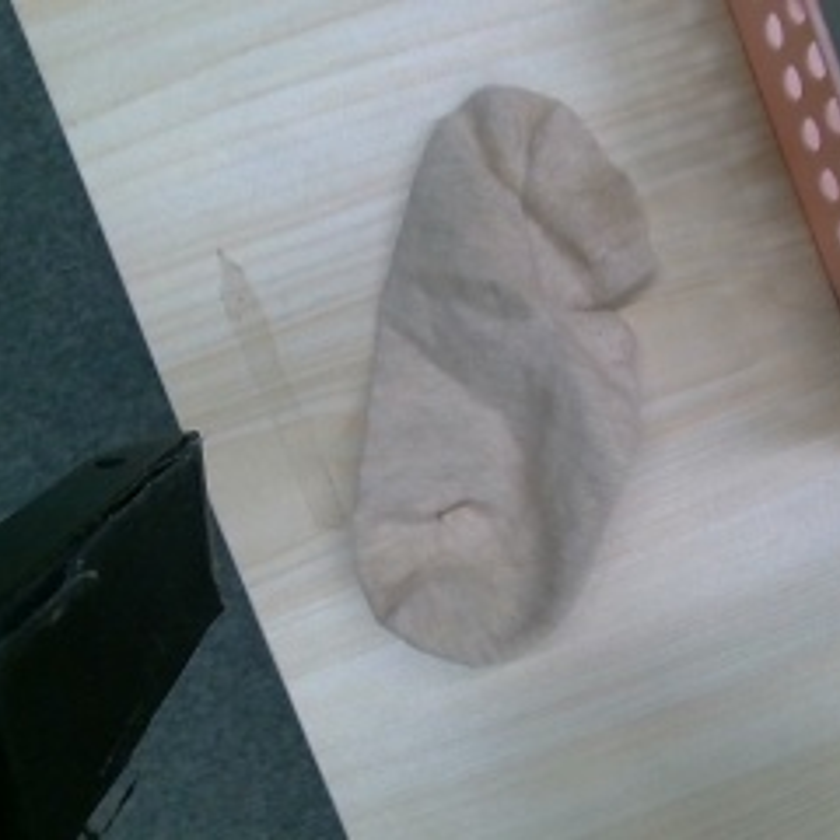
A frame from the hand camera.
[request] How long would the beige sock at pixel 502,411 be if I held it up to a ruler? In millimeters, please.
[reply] 175
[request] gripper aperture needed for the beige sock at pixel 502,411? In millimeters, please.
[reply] 81
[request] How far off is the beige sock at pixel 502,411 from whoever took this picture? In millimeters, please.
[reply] 236
